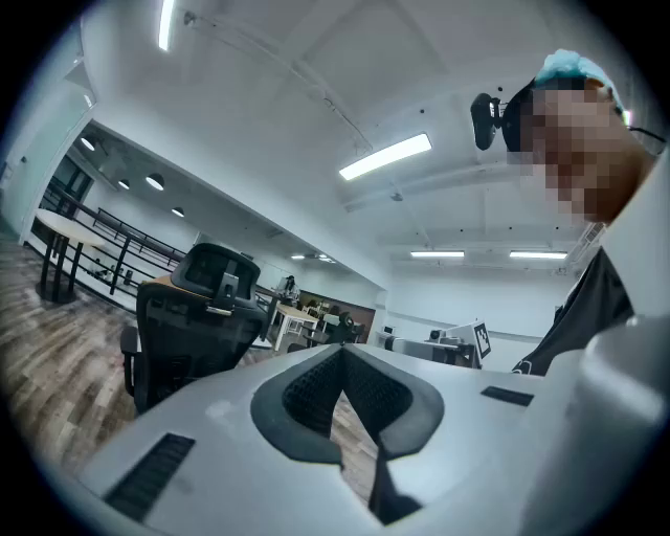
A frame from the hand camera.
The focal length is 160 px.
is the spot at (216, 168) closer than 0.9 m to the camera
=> no
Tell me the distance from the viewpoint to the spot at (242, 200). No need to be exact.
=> 2.4 m
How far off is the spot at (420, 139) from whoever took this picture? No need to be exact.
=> 1.3 m
